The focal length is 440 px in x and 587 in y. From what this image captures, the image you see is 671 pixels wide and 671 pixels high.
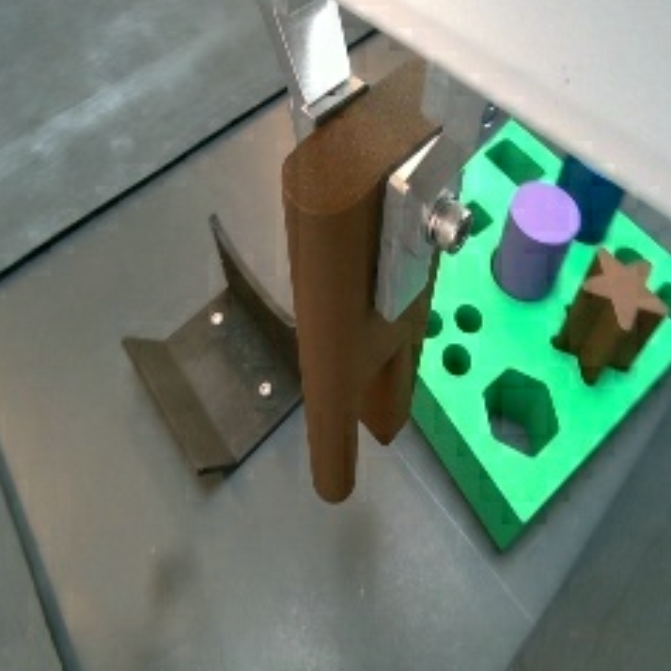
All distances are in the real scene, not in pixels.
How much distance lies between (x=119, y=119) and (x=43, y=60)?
0.078m

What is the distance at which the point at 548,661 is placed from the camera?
0.264 meters

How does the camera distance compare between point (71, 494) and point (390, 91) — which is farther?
point (71, 494)

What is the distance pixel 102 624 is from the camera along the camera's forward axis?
0.303m

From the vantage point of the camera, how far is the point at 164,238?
0.468 metres

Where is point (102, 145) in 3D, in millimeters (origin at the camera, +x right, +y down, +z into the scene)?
(-254, -156, 483)

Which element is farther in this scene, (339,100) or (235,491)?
(235,491)

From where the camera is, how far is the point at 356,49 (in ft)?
2.034

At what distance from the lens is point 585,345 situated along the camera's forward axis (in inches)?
12.45

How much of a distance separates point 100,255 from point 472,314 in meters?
0.375

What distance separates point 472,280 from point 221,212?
273 mm

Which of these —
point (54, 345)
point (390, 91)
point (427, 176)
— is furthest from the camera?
point (54, 345)

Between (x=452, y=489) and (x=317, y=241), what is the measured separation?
26.1 cm

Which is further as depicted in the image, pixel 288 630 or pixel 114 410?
pixel 114 410

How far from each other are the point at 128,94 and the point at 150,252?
0.147 m

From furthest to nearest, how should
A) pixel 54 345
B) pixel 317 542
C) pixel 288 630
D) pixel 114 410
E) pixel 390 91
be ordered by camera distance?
pixel 54 345, pixel 114 410, pixel 317 542, pixel 288 630, pixel 390 91

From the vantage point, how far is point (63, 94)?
0.465m

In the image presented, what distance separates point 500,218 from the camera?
0.393 meters

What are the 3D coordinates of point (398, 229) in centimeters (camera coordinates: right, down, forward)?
(1.8, -2.2, 12.3)

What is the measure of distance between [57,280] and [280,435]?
272 millimetres

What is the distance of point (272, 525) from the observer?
0.330 m

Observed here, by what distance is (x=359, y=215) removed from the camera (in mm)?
119

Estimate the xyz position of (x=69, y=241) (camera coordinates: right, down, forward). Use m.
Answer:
(-0.286, -0.076, 0.471)
